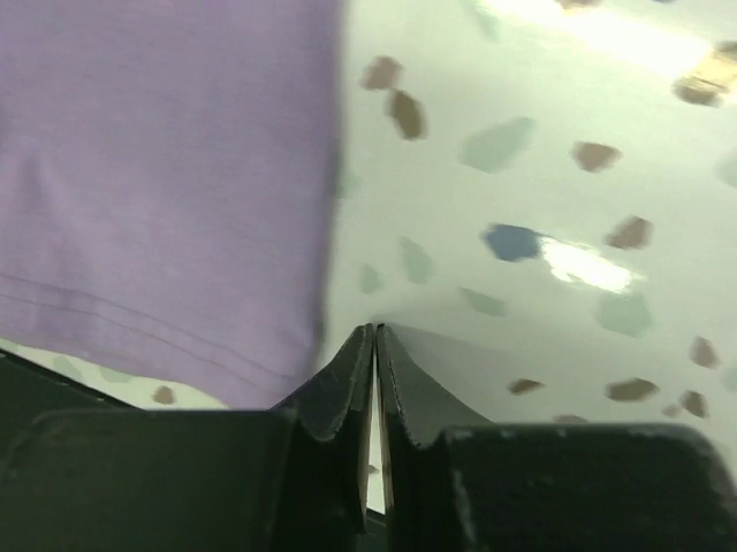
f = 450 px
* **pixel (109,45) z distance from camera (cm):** 13.3
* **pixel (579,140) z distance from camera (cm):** 11.8
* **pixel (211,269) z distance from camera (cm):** 15.5
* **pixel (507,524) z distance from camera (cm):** 2.9
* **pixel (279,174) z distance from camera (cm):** 13.8
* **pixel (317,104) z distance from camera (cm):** 12.8
